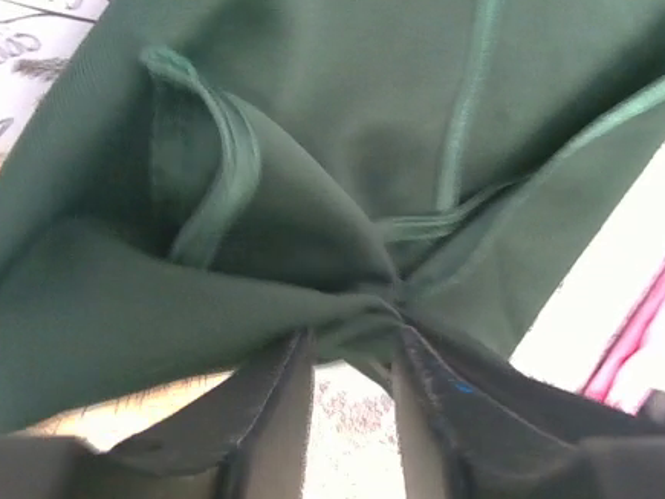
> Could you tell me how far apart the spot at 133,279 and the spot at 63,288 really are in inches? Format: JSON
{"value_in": 0.5}
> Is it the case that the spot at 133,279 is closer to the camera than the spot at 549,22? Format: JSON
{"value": true}
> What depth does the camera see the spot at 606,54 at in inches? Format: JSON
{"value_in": 8.1}
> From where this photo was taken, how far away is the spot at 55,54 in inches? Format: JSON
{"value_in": 4.2}
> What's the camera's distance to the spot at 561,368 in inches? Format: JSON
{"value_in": 14.1}
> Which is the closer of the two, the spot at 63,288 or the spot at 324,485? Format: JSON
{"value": "spot at 63,288"}
